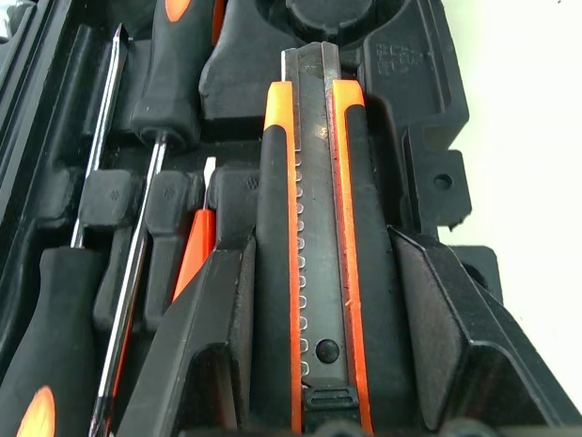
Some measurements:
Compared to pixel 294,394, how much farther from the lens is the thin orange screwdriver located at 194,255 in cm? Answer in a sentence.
The thin orange screwdriver located at 194,255 is farther by 3.1 centimetres.

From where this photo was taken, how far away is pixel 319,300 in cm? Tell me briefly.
8.2 centimetres from the camera.

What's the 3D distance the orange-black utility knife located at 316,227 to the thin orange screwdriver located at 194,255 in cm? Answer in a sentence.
It comes to 3.5 centimetres.

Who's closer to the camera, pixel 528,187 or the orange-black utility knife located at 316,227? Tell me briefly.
The orange-black utility knife located at 316,227.

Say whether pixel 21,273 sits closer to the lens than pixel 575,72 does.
Yes.

